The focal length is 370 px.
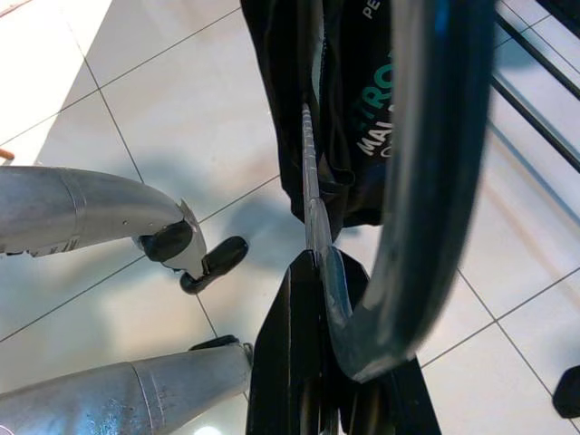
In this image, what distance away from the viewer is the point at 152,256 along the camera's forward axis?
0.554 metres

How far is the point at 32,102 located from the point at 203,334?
0.788 metres

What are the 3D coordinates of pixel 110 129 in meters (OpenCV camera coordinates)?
(-0.463, -0.219, 0.962)

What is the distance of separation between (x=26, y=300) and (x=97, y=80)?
587 mm

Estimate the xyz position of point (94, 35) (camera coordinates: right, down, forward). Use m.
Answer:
(-0.544, -0.498, 1.040)

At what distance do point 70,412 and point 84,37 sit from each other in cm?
107.5

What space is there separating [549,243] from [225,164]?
734 mm

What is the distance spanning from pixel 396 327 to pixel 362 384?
0.015 meters

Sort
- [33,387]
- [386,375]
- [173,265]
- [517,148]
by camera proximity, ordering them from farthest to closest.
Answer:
[517,148]
[173,265]
[33,387]
[386,375]

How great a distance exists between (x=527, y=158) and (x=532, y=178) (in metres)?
0.050

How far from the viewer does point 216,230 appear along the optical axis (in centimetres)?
85.4

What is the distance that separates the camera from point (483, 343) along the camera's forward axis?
29.36 inches

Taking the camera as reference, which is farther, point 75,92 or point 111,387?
point 75,92

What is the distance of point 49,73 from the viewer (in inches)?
40.34

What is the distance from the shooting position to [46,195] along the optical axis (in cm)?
37.4

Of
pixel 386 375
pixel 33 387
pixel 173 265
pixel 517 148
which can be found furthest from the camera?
pixel 517 148

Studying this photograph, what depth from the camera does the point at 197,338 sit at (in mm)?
798

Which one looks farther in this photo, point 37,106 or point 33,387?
point 37,106

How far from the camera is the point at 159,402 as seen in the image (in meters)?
0.336

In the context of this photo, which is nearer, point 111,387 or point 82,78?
point 111,387

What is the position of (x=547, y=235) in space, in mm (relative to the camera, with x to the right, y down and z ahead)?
(549, 46, 788)

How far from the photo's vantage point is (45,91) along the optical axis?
1012 mm

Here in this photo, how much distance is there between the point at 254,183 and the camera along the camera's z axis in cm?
87.6
